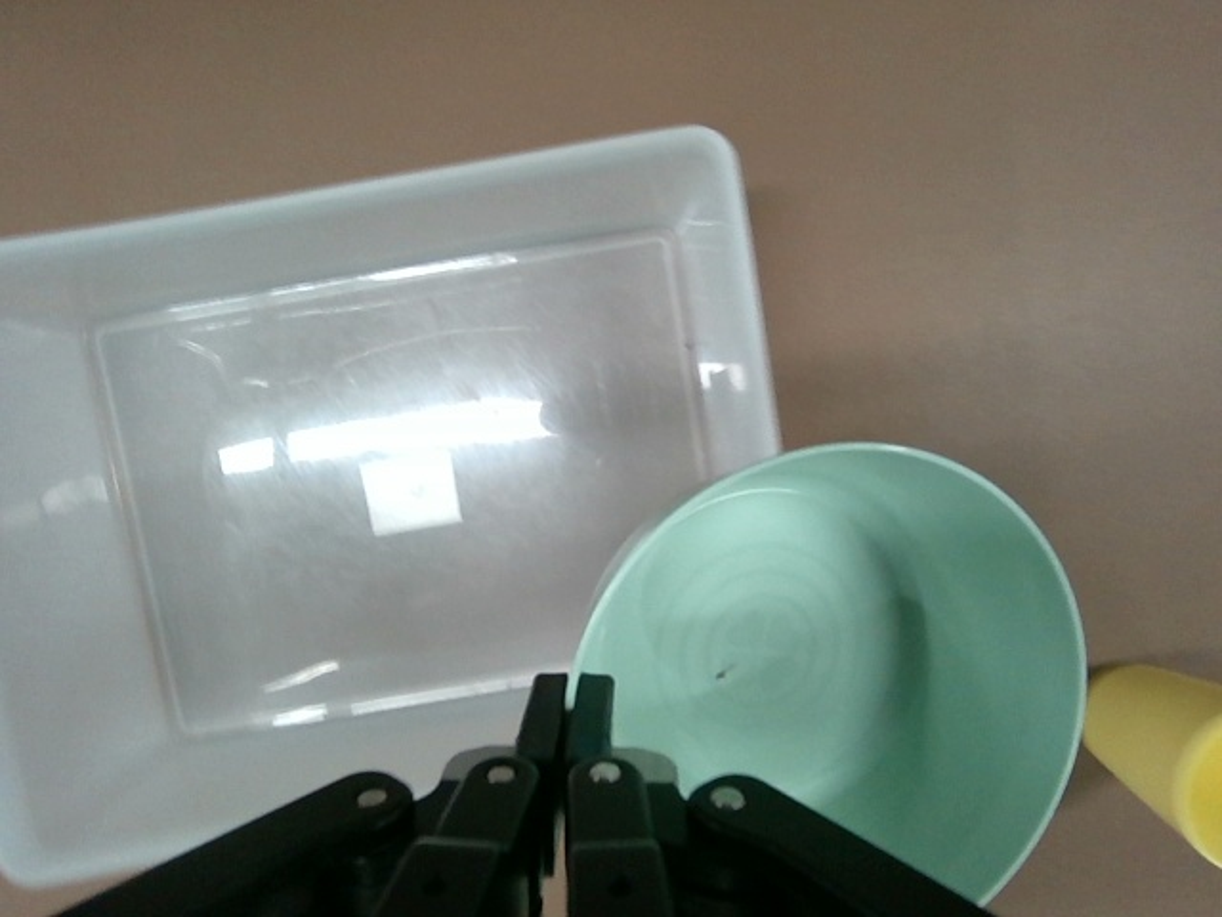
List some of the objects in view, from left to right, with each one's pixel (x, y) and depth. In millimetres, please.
clear plastic bin: [298, 493], 370 mm
mint green bowl: [881, 637], 211 mm
yellow cup: [1159, 730], 329 mm

